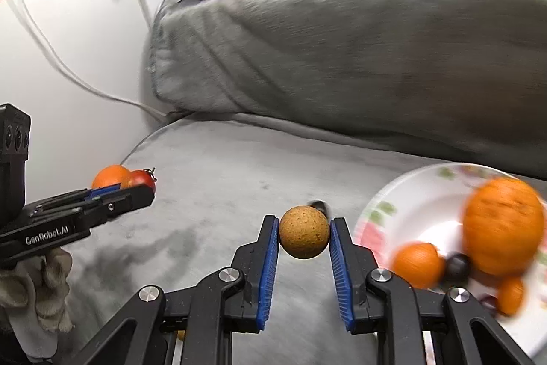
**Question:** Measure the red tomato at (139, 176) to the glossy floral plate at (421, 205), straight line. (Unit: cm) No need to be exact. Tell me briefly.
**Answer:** About 24cm apart.

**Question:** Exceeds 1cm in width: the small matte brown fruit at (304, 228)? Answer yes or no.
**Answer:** Yes.

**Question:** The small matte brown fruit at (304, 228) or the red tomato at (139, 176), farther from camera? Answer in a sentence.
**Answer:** The red tomato is deeper.

